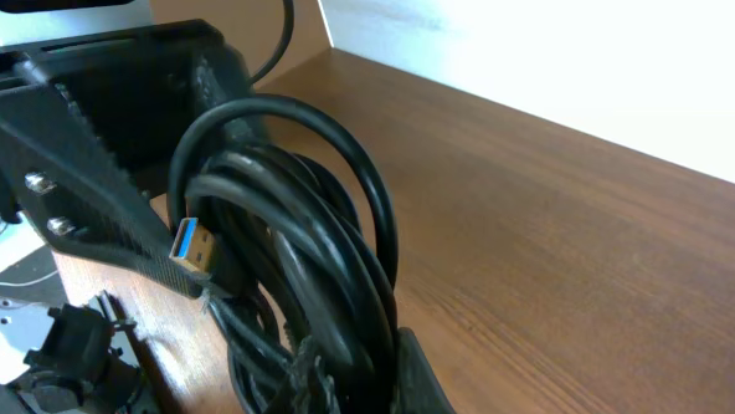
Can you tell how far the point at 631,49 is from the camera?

552 mm

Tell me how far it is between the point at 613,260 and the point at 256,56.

873 mm

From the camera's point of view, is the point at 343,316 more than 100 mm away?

no

